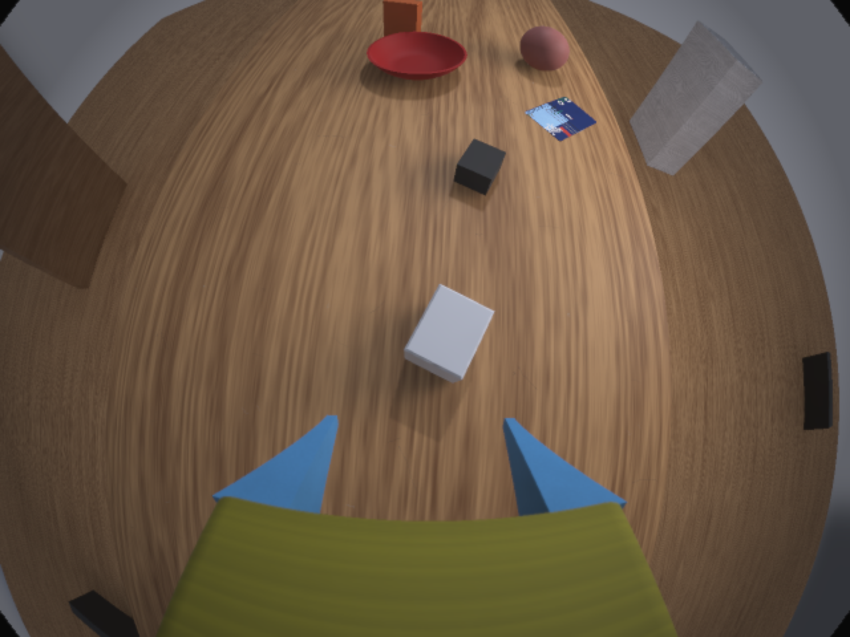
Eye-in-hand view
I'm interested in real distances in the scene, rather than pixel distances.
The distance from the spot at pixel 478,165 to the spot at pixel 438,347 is 15.9 cm.
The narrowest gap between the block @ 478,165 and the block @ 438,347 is 10.9 cm.
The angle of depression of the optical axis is 76 degrees.
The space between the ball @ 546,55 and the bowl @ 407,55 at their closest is 7.9 cm.
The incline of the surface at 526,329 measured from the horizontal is 0 degrees.
